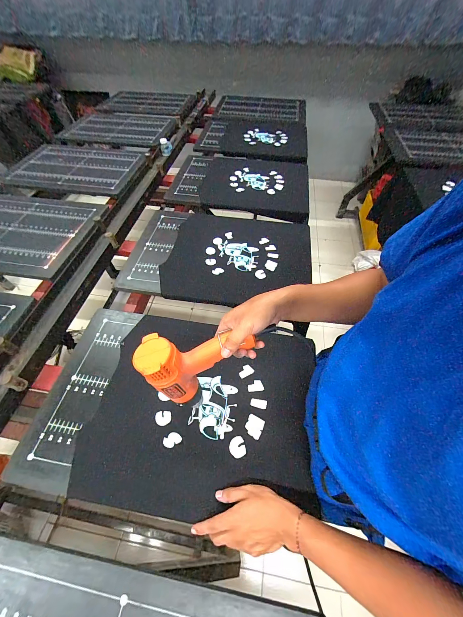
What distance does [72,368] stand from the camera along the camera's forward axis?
57.3cm

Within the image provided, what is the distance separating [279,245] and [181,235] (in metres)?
0.36

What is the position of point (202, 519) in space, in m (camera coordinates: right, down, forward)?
(-0.050, 0.365, 0.407)

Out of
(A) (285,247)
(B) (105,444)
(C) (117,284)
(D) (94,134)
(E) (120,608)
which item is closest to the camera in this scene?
(E) (120,608)

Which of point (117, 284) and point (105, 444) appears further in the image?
point (117, 284)

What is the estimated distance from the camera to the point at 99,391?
0.54 m

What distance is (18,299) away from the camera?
0.70 meters

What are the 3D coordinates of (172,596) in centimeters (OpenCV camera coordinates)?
(-9.1, 43.9, 35.9)

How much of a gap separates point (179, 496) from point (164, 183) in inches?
46.36

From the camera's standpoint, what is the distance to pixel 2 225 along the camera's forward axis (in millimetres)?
892

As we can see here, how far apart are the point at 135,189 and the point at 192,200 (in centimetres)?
27.1

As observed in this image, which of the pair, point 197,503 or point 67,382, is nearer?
point 197,503

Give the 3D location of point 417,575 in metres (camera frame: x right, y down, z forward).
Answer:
(0.213, 0.306, 0.270)

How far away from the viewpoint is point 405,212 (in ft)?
5.05

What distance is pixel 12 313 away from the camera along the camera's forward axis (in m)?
0.66

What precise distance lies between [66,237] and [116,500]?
852 millimetres

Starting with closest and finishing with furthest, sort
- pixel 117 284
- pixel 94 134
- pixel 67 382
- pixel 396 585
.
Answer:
1. pixel 396 585
2. pixel 67 382
3. pixel 117 284
4. pixel 94 134

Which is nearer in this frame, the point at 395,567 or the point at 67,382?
the point at 395,567

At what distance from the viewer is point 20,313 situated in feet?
2.17

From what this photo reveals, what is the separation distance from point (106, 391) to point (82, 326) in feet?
4.42

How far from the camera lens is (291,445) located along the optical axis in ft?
1.53

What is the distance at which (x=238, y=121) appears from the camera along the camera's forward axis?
1.85 meters

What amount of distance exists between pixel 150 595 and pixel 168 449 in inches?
7.58
